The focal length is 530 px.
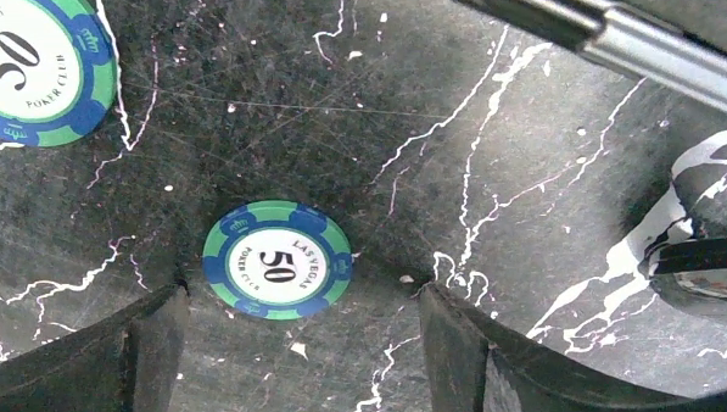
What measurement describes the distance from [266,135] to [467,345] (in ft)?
0.21

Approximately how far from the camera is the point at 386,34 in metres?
0.11

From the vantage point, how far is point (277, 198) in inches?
5.16

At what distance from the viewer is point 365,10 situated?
0.350 feet

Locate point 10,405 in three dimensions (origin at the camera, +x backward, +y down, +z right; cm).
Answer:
(-6.2, 2.5, -4.5)

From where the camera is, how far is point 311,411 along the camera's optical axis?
184 millimetres

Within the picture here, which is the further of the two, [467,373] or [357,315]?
[357,315]

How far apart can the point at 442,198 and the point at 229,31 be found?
6.4cm

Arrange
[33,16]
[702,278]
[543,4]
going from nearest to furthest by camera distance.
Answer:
[543,4]
[33,16]
[702,278]

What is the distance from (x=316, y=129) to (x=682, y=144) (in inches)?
3.41

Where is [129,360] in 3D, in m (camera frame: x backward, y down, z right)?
(-0.102, 0.031, -0.047)

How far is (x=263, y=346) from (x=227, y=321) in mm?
15

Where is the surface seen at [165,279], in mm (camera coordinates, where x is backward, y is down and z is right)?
(-143, 21, -56)

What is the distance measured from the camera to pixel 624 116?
0.12 meters

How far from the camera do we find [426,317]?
0.452 ft

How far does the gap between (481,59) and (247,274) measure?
0.08 meters

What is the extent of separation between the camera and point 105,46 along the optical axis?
0.10 m

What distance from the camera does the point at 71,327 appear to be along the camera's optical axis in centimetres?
15.2

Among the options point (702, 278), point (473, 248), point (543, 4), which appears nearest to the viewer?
point (543, 4)

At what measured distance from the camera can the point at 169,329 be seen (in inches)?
5.13

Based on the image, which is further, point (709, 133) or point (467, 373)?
point (709, 133)

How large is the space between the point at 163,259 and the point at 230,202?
2.7cm
